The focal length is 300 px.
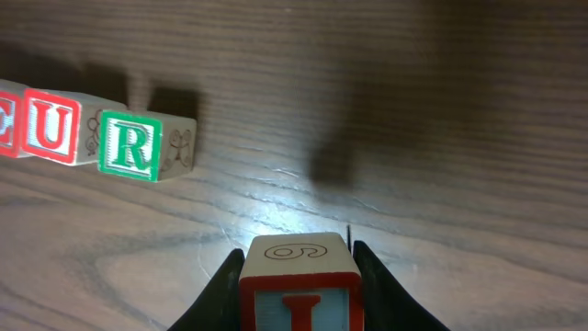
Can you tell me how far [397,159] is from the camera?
0.138 metres

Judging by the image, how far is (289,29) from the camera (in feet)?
0.452

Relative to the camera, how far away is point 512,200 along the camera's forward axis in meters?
0.132

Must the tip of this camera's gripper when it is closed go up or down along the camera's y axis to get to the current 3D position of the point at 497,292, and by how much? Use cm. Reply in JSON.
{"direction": "down", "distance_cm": 2.6}

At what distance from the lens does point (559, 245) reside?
0.430ft

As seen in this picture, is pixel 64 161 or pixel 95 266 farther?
pixel 95 266

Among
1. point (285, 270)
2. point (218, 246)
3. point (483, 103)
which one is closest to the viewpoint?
point (285, 270)

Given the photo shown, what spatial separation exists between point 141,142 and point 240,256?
7.2 centimetres

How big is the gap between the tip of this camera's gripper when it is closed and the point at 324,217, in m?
0.056

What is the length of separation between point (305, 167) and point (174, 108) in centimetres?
7.5

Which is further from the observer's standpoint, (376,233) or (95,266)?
(95,266)

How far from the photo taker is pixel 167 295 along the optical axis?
0.561ft

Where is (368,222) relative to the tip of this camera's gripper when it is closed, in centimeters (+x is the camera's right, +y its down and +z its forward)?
(3.8, -0.6, 5.0)

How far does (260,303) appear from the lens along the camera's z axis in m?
0.072

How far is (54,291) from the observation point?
0.185m

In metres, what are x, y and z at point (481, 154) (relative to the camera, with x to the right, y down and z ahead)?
(0.085, -0.005, 0.131)

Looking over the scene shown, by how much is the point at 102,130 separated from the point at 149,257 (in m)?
0.080

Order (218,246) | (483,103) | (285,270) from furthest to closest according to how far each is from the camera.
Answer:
(218,246)
(483,103)
(285,270)

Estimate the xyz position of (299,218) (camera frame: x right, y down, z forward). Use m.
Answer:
(0.004, 0.027, 0.150)

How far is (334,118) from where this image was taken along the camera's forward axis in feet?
0.460

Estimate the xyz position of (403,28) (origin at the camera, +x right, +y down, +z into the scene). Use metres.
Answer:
(0.049, -0.059, 0.129)

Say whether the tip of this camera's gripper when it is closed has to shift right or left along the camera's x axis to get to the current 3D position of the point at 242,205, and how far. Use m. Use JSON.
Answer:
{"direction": "left", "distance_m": 0.025}

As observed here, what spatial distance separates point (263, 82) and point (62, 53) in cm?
11.4

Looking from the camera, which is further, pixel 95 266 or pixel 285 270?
pixel 95 266

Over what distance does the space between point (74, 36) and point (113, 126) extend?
0.072 metres

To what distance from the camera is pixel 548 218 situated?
0.130 meters

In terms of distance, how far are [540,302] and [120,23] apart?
0.802ft
